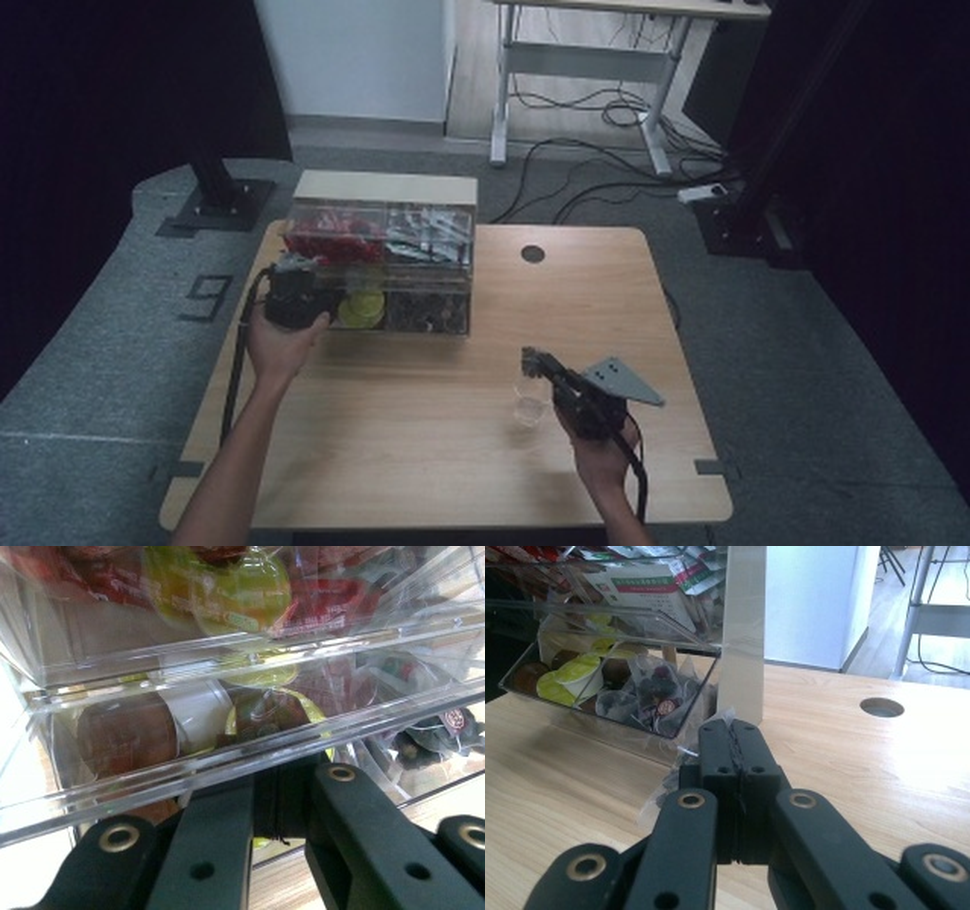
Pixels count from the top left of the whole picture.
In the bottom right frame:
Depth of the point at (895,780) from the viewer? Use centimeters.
32.3 cm
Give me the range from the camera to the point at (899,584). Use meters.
3.653 m
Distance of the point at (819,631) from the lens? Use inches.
73.5 in
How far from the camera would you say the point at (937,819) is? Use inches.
11.2 in
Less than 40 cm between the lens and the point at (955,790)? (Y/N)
Y
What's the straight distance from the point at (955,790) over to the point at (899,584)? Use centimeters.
403.5 cm
